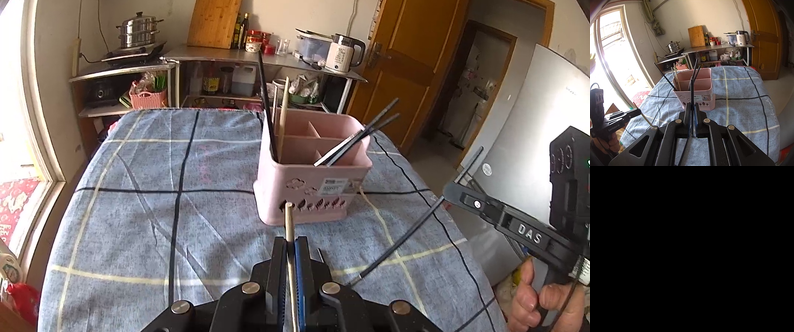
Between the point at (674, 111) and the point at (691, 34), which is nearer the lens?
Answer: point at (674, 111)
Which is at a greater distance from the camera, the point at (690, 46) or the point at (645, 67)?
Answer: point at (690, 46)
Measured from the camera, is the point at (751, 97) farther than the point at (699, 53)?
Answer: no
